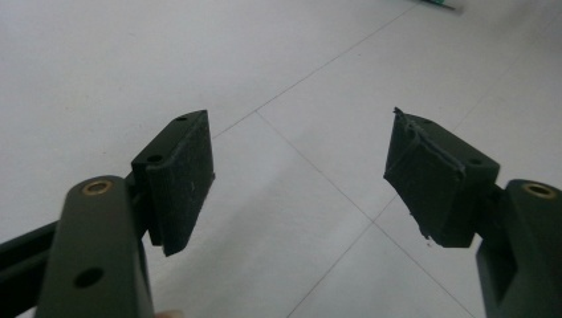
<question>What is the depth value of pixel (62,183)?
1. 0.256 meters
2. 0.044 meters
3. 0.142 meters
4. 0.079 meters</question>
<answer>3</answer>
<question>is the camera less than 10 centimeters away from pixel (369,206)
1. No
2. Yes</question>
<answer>1</answer>
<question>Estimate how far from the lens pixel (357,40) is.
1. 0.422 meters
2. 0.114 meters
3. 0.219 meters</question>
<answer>3</answer>
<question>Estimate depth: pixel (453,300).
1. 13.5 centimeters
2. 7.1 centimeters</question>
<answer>1</answer>
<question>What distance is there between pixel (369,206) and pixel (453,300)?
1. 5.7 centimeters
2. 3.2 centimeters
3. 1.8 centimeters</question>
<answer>1</answer>
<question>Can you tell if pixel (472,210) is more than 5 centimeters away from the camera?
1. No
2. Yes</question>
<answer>2</answer>
